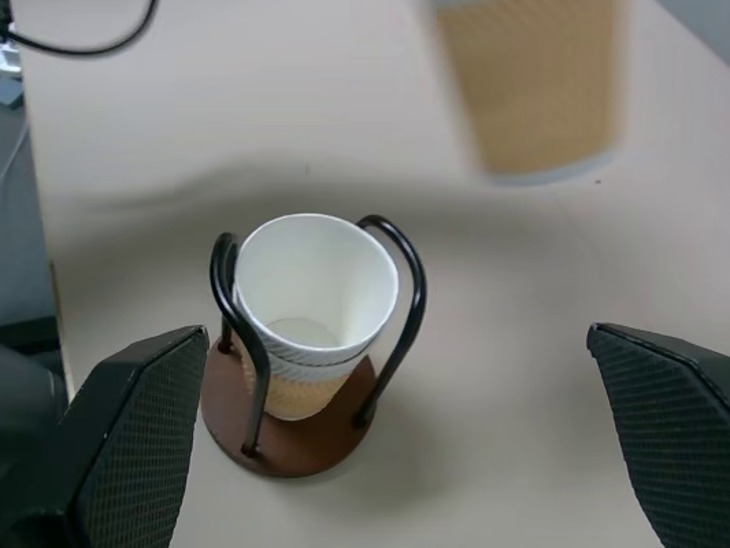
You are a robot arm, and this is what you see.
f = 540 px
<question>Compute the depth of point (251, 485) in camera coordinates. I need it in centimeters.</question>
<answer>about 28.6 centimeters</answer>
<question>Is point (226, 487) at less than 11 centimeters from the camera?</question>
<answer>no</answer>
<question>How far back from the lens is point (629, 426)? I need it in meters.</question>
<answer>about 0.092 meters</answer>
